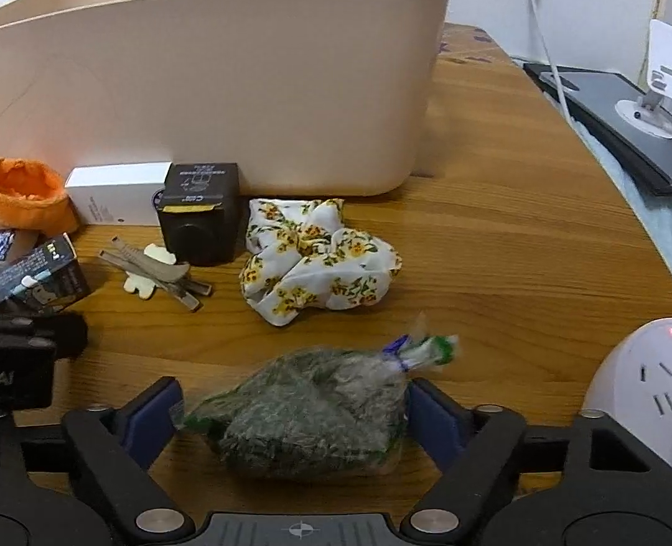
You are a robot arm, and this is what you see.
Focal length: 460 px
- Which of the two, point [204, 164] or point [331, 510], is further from the camera?
- Point [204, 164].
- From the camera's point of view, is point [470, 356] or point [124, 216] farther away?
- Point [124, 216].
- At what distance from the camera does point [198, 71] appear? [cm]
- About 18.8 centimeters.
- How far is point [65, 196] from me, looking through this camera? [cm]
- About 21.6 centimeters.
- How much is the distance from point [65, 196] to point [204, 164]? [cm]
- About 7.9 centimeters.
- Point [331, 510] to point [124, 216], how far? [cm]
- About 18.2 centimeters.
- Quick one: depth of point [85, 2]? [cm]
- About 31.4 centimeters.
